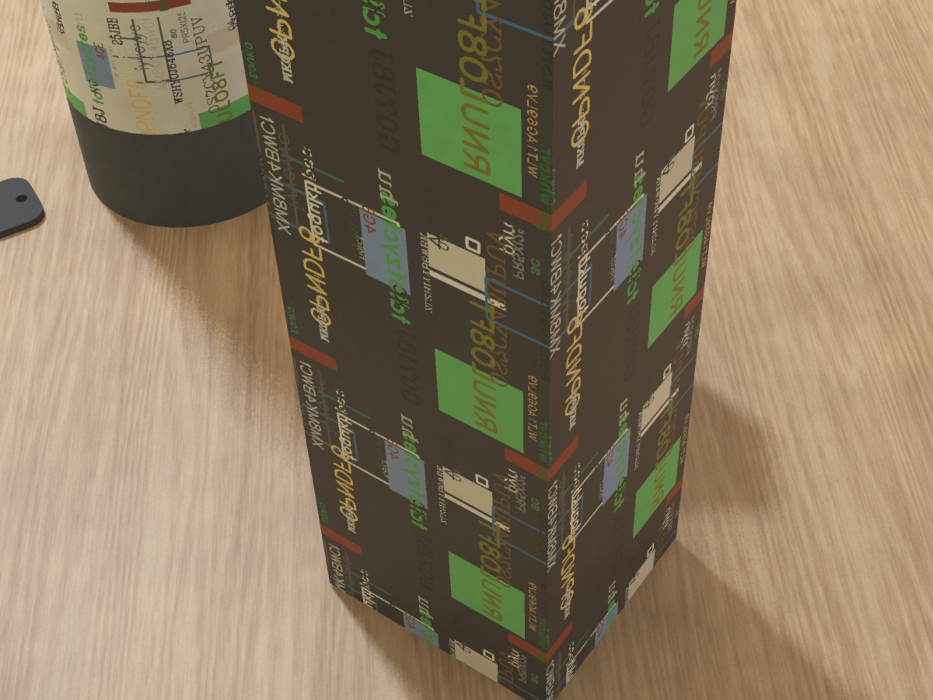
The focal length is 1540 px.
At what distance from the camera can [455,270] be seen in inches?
11.58

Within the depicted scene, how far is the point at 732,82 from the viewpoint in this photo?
566 millimetres

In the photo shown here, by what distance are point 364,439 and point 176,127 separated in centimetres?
17.6

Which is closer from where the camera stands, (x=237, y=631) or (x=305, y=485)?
(x=237, y=631)

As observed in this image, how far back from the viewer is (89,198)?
0.533 metres

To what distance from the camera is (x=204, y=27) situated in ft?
1.536

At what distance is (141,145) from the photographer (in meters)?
0.496

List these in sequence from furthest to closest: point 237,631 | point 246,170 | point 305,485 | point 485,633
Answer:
point 246,170, point 305,485, point 237,631, point 485,633

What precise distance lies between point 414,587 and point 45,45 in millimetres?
312

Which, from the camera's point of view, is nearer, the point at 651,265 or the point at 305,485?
the point at 651,265

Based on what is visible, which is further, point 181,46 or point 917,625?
point 181,46

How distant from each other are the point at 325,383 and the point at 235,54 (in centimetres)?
17.0

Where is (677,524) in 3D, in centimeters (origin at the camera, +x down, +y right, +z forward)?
(4.8, 5.8, 42.0)

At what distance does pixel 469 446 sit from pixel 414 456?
0.070 feet

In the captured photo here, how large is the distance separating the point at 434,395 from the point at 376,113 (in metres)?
0.072

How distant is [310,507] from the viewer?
43.7 centimetres

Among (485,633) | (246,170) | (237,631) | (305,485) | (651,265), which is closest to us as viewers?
(651,265)

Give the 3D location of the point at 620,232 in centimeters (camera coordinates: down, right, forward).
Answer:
(-2.3, 3.0, 29.8)

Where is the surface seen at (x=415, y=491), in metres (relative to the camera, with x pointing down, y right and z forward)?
(0.033, -0.012, 0.357)

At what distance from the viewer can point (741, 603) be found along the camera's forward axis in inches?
16.13

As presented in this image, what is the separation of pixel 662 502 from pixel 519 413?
0.099 metres

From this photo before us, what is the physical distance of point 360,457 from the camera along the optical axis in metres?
0.363

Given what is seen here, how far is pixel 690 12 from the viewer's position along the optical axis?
282 mm
